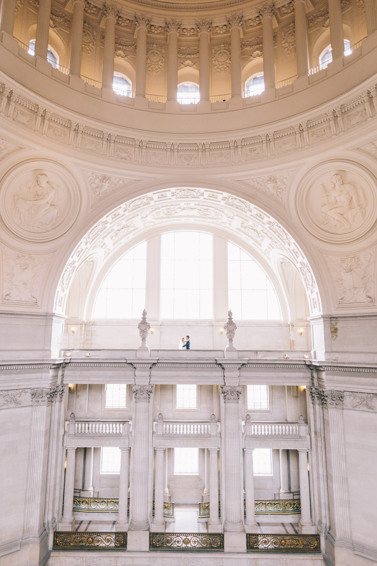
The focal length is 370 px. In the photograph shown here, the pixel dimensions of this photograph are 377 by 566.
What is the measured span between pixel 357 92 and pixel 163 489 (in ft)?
58.9

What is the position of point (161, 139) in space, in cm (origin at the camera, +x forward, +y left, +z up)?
(1697, 123, 654)

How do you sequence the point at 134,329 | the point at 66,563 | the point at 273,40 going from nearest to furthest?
the point at 66,563
the point at 273,40
the point at 134,329

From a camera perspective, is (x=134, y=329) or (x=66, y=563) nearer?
(x=66, y=563)

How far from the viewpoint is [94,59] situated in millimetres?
17828

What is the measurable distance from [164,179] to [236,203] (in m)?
3.78

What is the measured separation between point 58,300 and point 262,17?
16.4 metres

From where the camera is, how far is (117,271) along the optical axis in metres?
24.1

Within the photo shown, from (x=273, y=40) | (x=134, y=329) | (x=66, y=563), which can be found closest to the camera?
(x=66, y=563)

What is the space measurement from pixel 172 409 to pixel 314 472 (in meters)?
7.84

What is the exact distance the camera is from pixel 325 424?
1603 cm

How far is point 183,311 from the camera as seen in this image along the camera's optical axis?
23.6 metres

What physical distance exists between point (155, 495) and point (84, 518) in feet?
14.4

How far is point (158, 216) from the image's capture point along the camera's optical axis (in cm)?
2216

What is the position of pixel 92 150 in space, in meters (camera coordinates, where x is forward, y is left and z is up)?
(16.30, 4.23, 5.80)

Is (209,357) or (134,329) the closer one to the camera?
(209,357)

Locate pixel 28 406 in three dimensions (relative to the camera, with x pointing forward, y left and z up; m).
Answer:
(15.45, 6.65, -5.14)

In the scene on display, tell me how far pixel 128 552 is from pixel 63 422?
5.98 meters

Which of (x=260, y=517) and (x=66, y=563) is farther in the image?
(x=260, y=517)

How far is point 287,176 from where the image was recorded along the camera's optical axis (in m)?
16.5

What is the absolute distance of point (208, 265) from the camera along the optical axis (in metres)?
24.2

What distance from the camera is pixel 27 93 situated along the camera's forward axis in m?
14.1

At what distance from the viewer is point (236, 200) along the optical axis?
18109 millimetres
